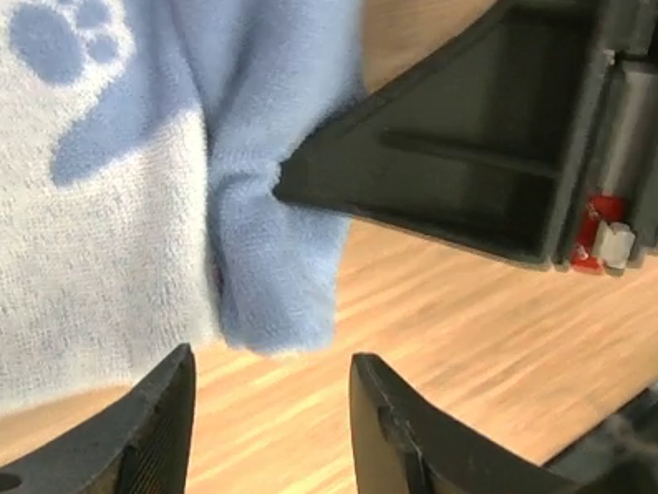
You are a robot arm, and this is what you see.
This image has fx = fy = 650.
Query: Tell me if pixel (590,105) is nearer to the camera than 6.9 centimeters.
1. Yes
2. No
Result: 2. No
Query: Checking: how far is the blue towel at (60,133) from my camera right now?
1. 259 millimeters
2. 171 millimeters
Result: 2. 171 millimeters
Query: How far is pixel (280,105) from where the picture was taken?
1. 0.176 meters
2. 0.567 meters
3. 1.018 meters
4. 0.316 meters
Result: 1. 0.176 meters
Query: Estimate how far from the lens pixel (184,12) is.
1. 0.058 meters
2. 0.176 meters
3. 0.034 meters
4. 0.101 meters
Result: 2. 0.176 meters
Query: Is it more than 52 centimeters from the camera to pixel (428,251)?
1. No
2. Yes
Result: 1. No
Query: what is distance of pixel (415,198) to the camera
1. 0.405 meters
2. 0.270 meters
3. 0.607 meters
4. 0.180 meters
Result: 4. 0.180 meters
